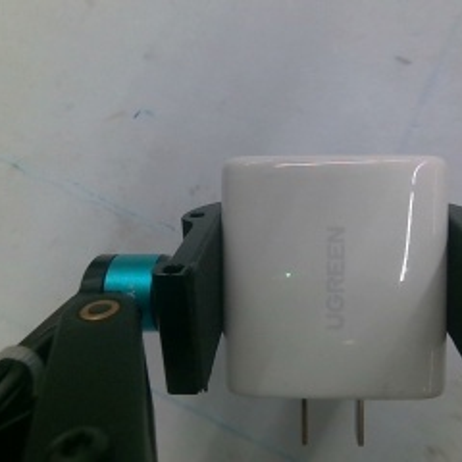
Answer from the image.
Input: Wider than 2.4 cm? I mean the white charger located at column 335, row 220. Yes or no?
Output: Yes.
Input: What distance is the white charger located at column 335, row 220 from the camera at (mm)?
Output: About 86 mm.
